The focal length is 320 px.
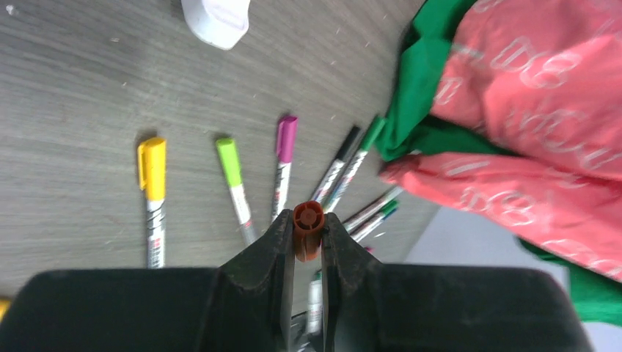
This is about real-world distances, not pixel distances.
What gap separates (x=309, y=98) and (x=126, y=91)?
13.9 cm

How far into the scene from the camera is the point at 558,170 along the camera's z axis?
0.303 metres

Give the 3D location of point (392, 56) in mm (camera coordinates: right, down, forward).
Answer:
(80, -121, 312)

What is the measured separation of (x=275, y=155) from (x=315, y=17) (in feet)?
0.364

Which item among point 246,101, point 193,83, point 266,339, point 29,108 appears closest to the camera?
point 266,339

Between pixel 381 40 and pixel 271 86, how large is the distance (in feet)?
0.407

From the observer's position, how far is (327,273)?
7.9 centimetres

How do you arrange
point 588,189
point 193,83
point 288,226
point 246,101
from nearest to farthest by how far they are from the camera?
point 288,226 < point 193,83 < point 246,101 < point 588,189

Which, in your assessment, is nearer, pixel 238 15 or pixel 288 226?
pixel 288 226

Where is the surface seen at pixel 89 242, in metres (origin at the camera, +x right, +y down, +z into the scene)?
(-0.140, 0.041, 0.199)

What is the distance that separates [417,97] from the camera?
34.3cm

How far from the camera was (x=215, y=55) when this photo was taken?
19.0cm

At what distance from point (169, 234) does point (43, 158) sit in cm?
10.1

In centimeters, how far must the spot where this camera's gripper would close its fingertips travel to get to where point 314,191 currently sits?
19.8

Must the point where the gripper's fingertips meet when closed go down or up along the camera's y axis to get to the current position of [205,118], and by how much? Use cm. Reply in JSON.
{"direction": "up", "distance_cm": 5.7}

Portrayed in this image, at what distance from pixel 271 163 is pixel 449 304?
24.9 centimetres

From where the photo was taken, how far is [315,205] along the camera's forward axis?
0.120 m

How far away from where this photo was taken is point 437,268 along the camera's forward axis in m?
0.034

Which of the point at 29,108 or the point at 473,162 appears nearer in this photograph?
the point at 29,108

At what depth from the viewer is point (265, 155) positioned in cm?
26.6

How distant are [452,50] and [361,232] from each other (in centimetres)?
27.5

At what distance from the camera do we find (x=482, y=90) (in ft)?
1.103

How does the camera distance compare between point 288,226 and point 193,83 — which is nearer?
point 288,226

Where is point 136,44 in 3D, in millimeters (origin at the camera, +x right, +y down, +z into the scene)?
(-88, -68, 159)

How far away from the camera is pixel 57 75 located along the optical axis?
144mm

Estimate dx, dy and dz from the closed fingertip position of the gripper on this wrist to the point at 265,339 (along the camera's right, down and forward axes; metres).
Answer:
(-0.007, 0.015, -0.086)

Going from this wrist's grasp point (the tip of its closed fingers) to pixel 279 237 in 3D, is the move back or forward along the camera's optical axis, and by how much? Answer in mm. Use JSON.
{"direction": "back", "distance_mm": 45}
